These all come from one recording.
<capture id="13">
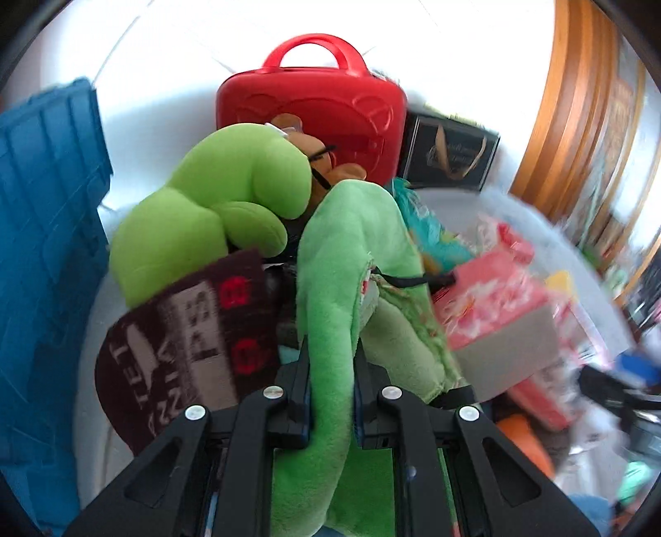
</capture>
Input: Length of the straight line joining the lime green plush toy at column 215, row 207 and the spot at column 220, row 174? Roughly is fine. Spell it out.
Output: three centimetres
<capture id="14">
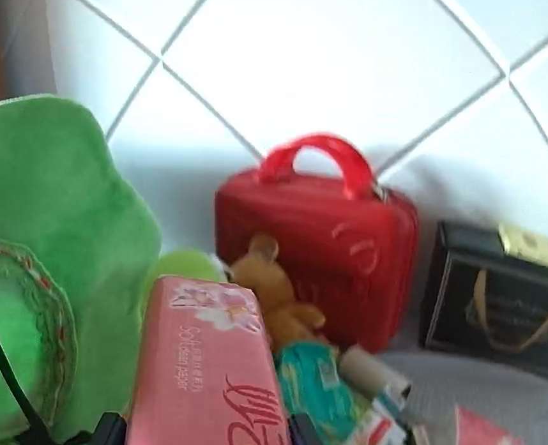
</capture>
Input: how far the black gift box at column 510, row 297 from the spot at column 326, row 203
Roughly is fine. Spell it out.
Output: thirty centimetres
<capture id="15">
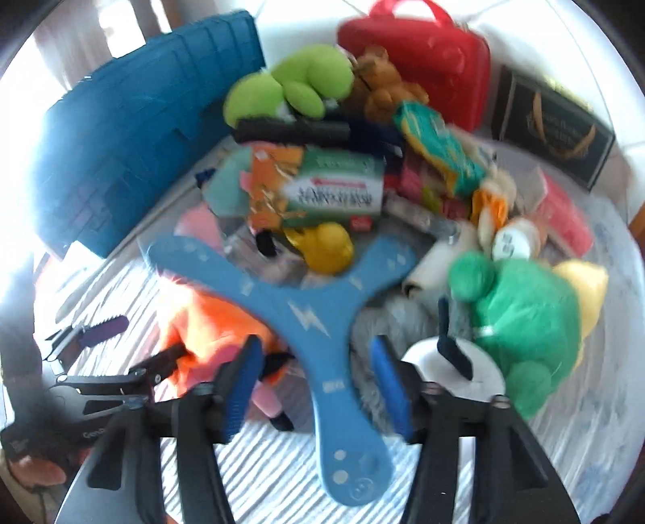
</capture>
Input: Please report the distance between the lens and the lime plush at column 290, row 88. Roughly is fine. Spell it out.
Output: twenty-six centimetres
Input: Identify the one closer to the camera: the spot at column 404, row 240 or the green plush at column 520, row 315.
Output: the green plush at column 520, row 315
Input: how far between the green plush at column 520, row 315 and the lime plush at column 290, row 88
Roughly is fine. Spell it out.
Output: thirty-four centimetres
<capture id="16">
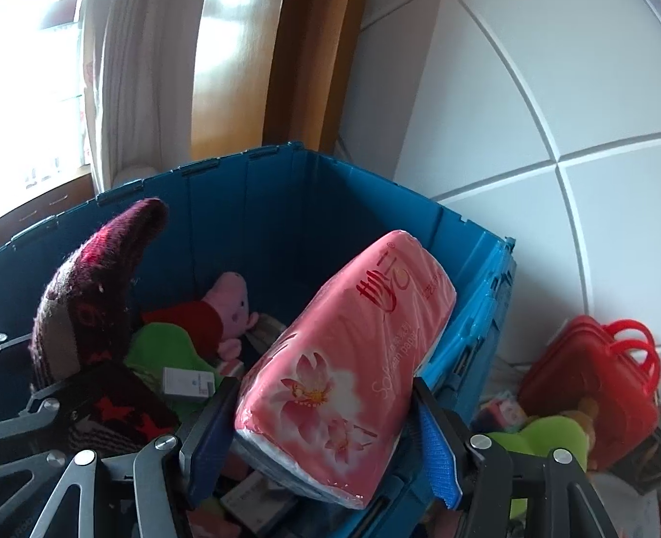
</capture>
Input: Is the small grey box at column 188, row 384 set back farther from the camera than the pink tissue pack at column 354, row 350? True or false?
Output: true
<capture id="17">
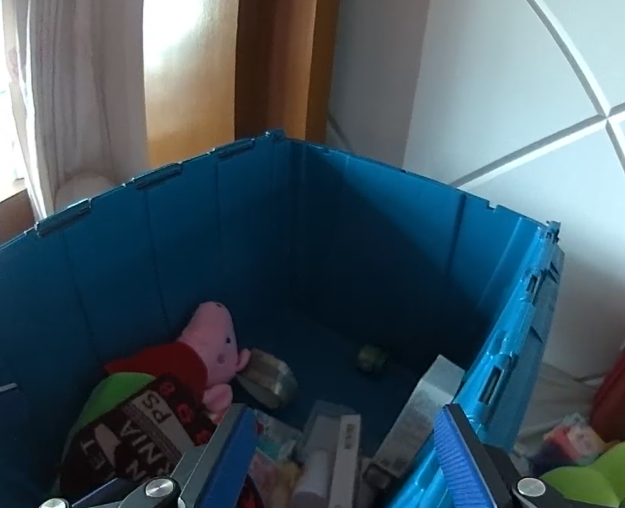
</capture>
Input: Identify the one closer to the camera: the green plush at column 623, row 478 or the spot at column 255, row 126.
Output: the green plush at column 623, row 478
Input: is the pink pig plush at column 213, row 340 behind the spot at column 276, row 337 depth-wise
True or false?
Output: false
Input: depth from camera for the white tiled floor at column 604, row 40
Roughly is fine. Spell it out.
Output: thirty-five centimetres
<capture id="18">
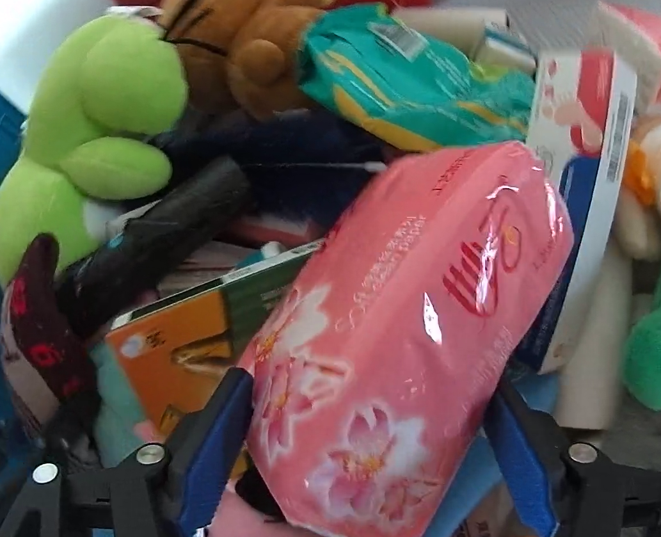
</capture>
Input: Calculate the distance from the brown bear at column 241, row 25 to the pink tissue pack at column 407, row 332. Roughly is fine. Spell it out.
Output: twenty-four centimetres
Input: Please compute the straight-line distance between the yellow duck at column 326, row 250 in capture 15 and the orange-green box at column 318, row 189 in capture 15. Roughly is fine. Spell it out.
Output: six centimetres
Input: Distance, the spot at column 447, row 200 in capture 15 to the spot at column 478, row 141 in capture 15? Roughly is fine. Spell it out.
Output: eighteen centimetres
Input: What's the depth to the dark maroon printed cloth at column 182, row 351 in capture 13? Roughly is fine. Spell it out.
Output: eleven centimetres
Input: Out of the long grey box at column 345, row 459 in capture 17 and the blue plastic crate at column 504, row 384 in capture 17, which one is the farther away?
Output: the long grey box
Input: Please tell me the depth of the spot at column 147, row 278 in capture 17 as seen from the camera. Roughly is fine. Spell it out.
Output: forty-one centimetres
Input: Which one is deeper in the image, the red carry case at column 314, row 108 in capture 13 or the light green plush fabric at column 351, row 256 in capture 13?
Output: the red carry case
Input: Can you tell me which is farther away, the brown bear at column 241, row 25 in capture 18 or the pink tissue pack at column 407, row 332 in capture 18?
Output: the brown bear
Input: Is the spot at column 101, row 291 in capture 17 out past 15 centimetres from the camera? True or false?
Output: true
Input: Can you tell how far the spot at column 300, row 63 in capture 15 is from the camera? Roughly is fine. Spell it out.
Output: twenty-four centimetres
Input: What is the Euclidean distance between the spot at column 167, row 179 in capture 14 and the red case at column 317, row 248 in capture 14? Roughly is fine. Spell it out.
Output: thirty-nine centimetres
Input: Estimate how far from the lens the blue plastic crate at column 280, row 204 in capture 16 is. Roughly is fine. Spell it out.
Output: fifty-one centimetres
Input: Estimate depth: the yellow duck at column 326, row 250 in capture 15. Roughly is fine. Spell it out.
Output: twenty-two centimetres
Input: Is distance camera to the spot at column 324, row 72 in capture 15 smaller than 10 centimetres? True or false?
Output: false
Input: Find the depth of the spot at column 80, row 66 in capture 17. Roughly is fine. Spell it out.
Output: one hundred one centimetres
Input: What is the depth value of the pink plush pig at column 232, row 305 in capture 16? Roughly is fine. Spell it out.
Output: forty-three centimetres
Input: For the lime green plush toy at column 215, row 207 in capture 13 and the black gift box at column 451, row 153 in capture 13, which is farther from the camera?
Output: the black gift box
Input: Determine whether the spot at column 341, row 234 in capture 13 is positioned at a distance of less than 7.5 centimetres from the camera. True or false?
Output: false
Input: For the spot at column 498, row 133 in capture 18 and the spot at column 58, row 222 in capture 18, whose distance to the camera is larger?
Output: the spot at column 58, row 222 in capture 18
